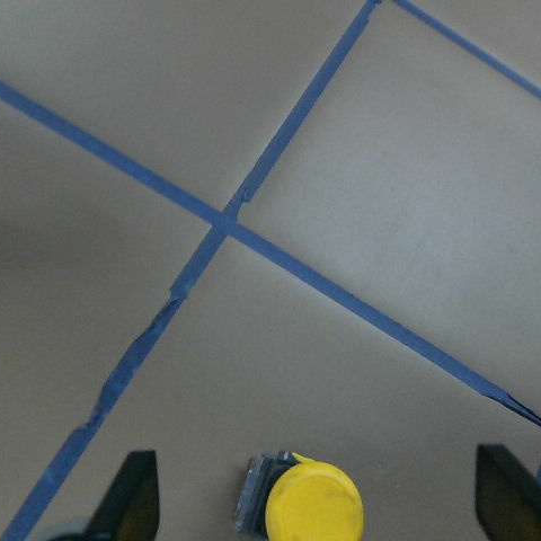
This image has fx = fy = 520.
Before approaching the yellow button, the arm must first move 0.4 cm to the right and 3.6 cm down.
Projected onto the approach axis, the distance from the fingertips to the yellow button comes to 4.2 cm.
